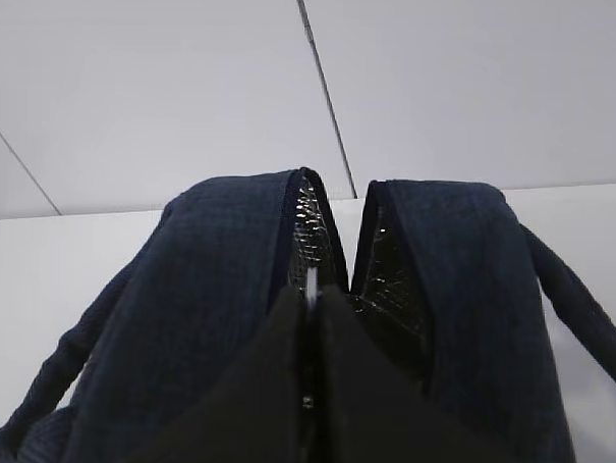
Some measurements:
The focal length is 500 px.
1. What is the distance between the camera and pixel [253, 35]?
That's 15.7 in.
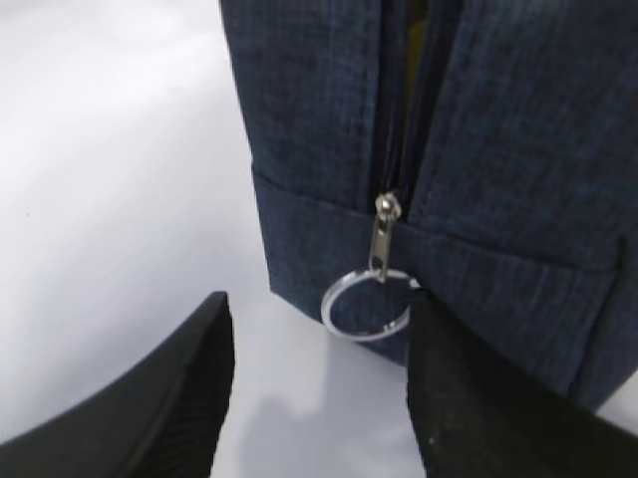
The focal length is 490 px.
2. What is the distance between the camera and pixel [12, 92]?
That's 15.8 in.
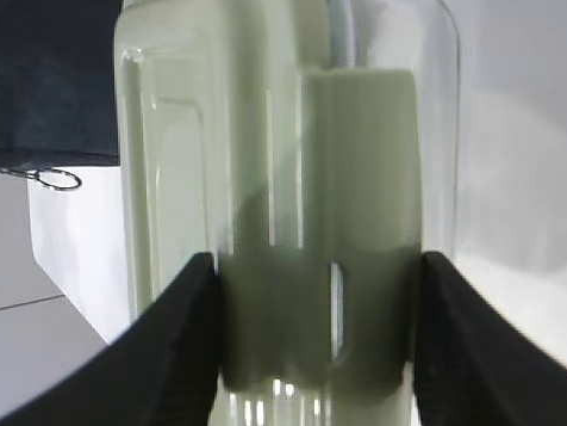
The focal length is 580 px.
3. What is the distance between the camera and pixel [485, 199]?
That's 7.3 in.
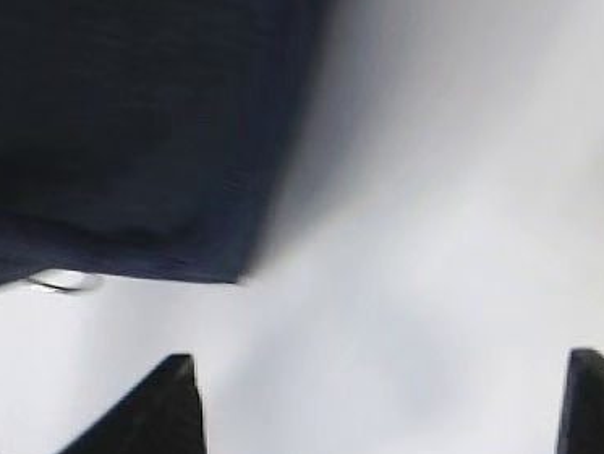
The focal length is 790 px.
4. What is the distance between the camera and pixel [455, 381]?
That's 12.8 in.
